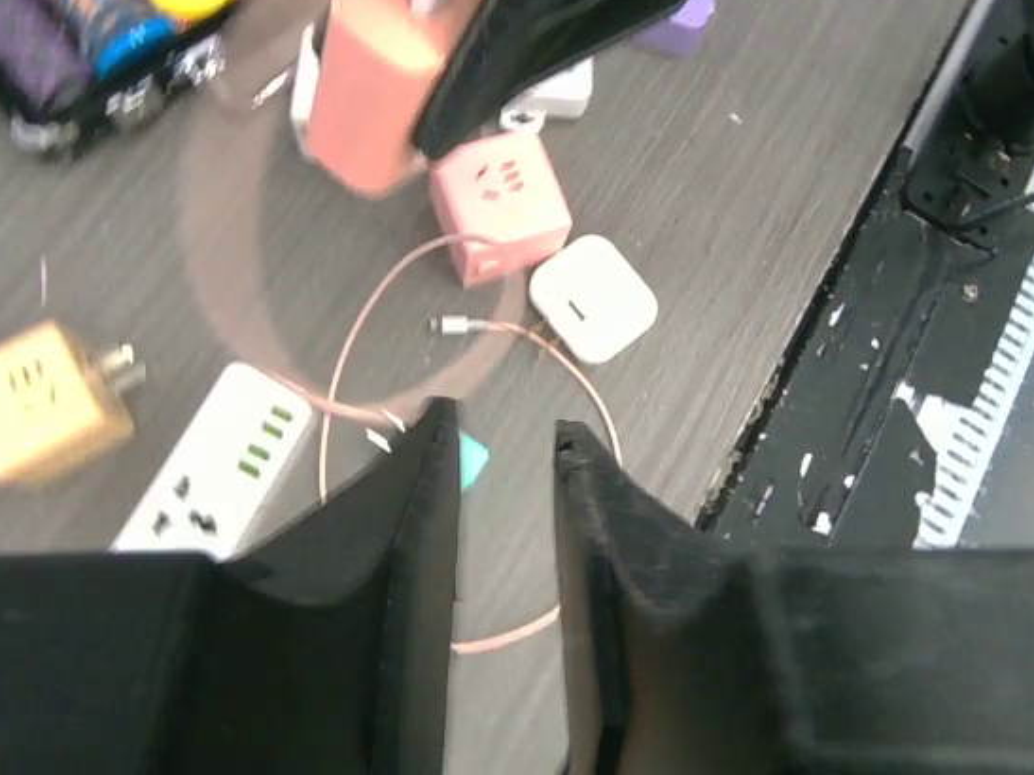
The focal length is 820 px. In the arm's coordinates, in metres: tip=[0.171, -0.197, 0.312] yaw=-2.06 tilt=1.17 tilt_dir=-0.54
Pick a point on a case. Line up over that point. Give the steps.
Case: at (125, 99)
Going straight down, the gripper lands at: (456, 519)
Error right in the image: about -0.185 m
Error up in the image: about 0.220 m
Image right, in the arm's axes = (cos(yaw), sin(yaw)) = (cos(-2.06), sin(-2.06)) = (-0.470, -0.883)
Image up, in the arm's axes = (-sin(yaw), cos(yaw)) = (0.883, -0.470)
Move = error right * image right + error up * image up = -0.185 * (-0.470, -0.883) + 0.220 * (0.883, -0.470) = (0.281, 0.060) m
New position = tip + move = (0.171, -0.197) + (0.281, 0.060) = (0.452, -0.137) m
Distance to move = sqrt(0.281^2 + 0.060^2) = 0.287 m
Already lined up (within 0.02 m)? 0.287 >= 0.02, so no
